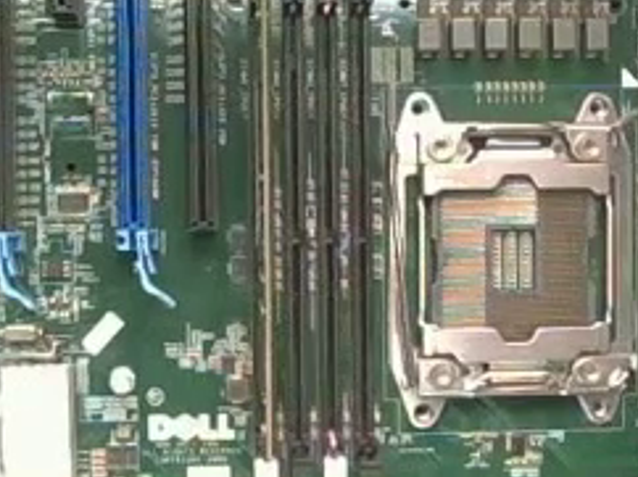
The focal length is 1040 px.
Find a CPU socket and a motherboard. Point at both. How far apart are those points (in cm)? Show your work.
CPU socket: at (510, 212), depth ≈ 32.2 cm
Motherboard: at (315, 272), depth ≈ 32.1 cm
Difference in the image plane ≈ 6.3 cm
Depth difference = 32.2 - 32.1 = 0.1 cm
Total distance = √(difference in the image plane² + depth difference²) = √(6.3² + 0.1²) = 6.3 cm
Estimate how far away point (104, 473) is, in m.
0.320
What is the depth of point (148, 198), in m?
0.319
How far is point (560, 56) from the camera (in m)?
0.324
